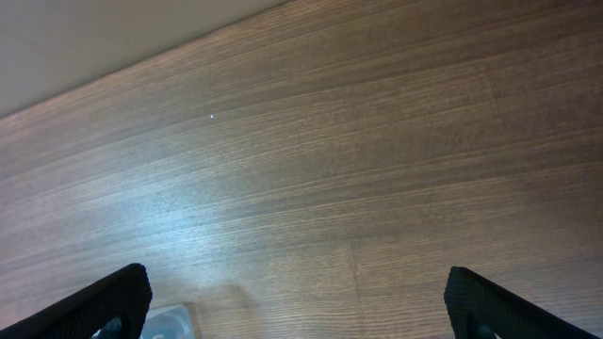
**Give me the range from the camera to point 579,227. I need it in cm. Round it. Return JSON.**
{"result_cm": 27}

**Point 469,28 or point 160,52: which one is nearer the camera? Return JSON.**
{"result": "point 469,28"}

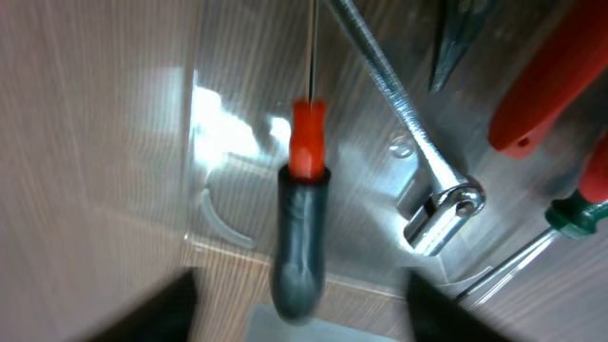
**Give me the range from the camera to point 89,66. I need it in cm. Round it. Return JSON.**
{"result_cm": 11}

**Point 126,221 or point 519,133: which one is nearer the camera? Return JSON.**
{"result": "point 519,133"}

